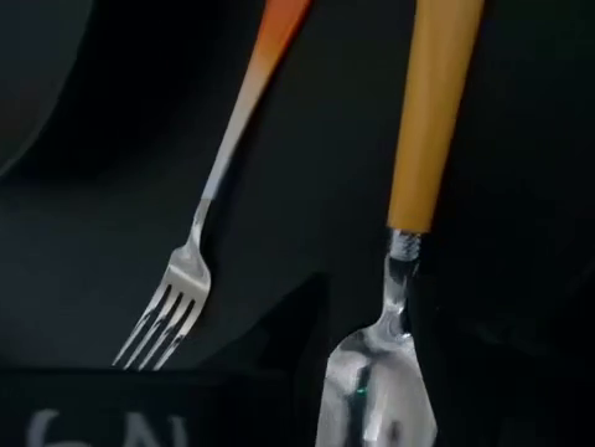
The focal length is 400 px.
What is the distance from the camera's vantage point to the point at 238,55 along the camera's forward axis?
13.4 cm

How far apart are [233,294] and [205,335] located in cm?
2.2

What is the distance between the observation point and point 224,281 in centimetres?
15.2

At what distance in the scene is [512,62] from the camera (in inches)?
4.39

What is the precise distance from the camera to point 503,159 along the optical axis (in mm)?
116

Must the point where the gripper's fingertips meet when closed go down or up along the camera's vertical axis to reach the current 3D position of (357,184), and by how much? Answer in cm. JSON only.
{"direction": "up", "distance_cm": 3.3}

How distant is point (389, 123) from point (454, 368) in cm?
7.6

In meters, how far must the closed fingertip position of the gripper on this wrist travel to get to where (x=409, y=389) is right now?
0.04

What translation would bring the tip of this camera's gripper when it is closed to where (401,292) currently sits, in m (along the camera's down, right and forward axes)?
(0.002, 0.011, 0.017)

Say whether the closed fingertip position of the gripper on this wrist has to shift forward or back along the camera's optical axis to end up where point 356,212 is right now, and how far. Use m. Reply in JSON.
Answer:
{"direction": "forward", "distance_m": 0.021}

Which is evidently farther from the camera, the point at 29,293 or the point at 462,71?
the point at 29,293

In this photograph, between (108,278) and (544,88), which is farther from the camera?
(108,278)

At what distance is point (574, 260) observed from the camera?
0.11 metres

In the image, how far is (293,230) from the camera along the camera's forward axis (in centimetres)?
13.8

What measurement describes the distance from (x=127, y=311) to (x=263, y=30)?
4.71 inches

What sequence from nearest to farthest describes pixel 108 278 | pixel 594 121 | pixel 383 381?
pixel 594 121 < pixel 383 381 < pixel 108 278

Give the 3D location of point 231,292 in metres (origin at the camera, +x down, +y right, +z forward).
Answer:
(0.026, -0.024, 0.152)

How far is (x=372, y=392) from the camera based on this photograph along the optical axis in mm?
128

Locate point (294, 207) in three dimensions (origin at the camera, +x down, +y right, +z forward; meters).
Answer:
(-0.005, -0.001, 0.136)

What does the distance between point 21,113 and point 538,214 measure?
0.622 feet

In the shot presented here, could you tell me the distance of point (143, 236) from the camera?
160 millimetres

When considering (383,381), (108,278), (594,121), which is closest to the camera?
(594,121)

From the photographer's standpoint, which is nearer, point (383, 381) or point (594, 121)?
point (594, 121)

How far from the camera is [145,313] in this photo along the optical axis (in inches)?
6.55

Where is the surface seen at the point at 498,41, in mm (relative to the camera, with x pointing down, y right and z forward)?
(-53, 59, 112)

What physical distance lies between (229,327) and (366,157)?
82 millimetres

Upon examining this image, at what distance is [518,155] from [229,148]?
9.3 cm
